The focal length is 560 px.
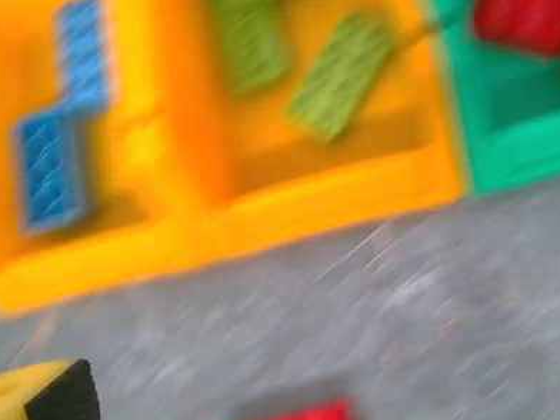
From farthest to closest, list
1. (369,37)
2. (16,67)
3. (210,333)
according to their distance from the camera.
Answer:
(16,67) > (210,333) > (369,37)

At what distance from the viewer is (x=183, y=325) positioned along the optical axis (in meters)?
0.30

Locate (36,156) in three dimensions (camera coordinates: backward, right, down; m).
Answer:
(-0.316, -0.131, -0.029)

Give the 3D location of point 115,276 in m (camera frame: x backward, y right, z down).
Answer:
(-0.283, -0.079, 0.032)

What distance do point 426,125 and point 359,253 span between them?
0.08 meters

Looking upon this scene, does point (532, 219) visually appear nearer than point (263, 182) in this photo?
Yes

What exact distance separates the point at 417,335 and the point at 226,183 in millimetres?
117

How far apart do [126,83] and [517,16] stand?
0.18 m

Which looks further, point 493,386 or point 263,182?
point 263,182

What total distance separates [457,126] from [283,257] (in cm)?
11.8

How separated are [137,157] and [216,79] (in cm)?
8.4

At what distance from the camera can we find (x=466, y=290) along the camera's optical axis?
0.26 meters

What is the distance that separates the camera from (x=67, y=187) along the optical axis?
0.31 metres

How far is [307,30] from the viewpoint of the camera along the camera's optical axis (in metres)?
0.30

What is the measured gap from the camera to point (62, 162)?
312 millimetres

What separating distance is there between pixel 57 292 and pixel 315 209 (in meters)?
0.14

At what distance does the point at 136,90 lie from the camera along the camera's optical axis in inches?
9.29

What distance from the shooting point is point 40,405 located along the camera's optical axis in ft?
0.28

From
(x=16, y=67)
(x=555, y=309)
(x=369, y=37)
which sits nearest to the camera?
(x=555, y=309)

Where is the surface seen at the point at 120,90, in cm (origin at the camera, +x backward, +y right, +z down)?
(-23.9, -6.6, -5.0)

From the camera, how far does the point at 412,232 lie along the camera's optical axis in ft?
0.88

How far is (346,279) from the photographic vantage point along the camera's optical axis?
27.7 cm

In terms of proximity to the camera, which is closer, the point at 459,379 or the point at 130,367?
the point at 459,379
